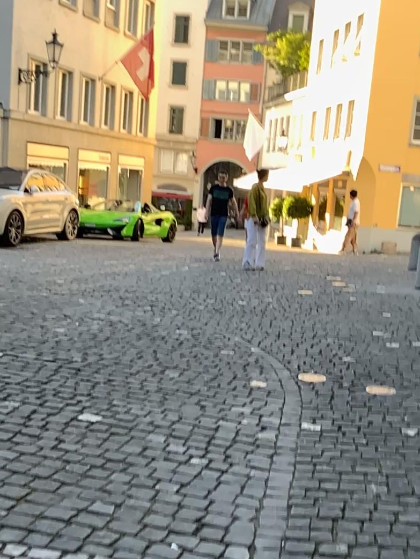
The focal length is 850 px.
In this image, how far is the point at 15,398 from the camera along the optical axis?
15.0 feet

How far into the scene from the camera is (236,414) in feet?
15.2

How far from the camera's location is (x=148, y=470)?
3645 millimetres

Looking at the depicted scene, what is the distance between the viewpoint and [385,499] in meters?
3.45

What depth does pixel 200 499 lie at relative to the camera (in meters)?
3.37

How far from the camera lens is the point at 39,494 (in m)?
3.25
